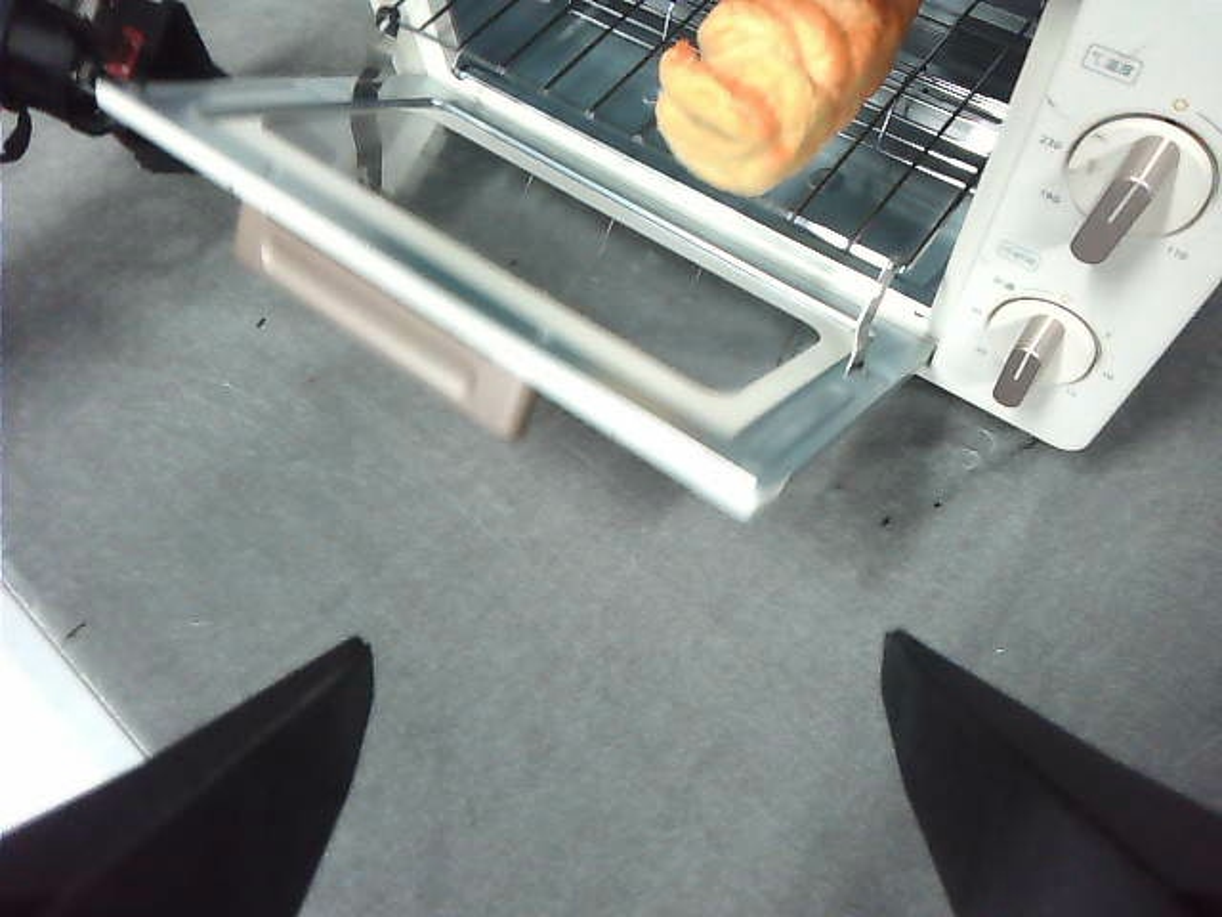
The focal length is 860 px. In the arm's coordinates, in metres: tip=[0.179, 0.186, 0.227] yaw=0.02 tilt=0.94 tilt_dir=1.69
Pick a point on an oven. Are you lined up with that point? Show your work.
Oven: pixel (1146, 77)
Spot straight below the gripper: (698, 860)
Error right in the image ≈ 0.120 m
Error up in the image ≈ 0.148 m
Image right, in the arm's axes = (cos(yaw), sin(yaw)) = (cos(0.02), sin(0.02)) = (1.000, 0.020)
Image up, in the arm's axes = (-sin(yaw), cos(yaw)) = (-0.020, 1.000)
Move = error right × image right + error up × image up = 0.120 × (1.000, 0.020) + 0.148 × (-0.020, 1.000) = (0.117, 0.150) m
Goal = tip + move = (0.179, 0.186) + (0.117, 0.150) = (0.296, 0.336) m
Distance to move = √(0.117² + 0.150²) = 0.190 m
Lined up (within 0.02 m)? 0.190 ≥ 0.02, so no
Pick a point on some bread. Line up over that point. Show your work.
Bread: pixel (783, 77)
Spot straight below the gripper: (698, 860)
Error right in the image ≈ 0.041 m
Error up in the image ≈ 0.215 m
Image right, in the arm's axes = (cos(yaw), sin(yaw)) = (cos(0.02), sin(0.02)) = (1.000, 0.020)
Image up, in the arm's axes = (-sin(yaw), cos(yaw)) = (-0.020, 1.000)
Move = error right × image right + error up × image up = 0.041 × (1.000, 0.020) + 0.215 × (-0.020, 1.000) = (0.037, 0.216) m
Goal = tip + move = (0.179, 0.186) + (0.037, 0.216) = (0.216, 0.402) m
Distance to move = √(0.037² + 0.216²) = 0.219 m
Lined up before the move (within 0.02 m)? 0.219 ≥ 0.02, so no
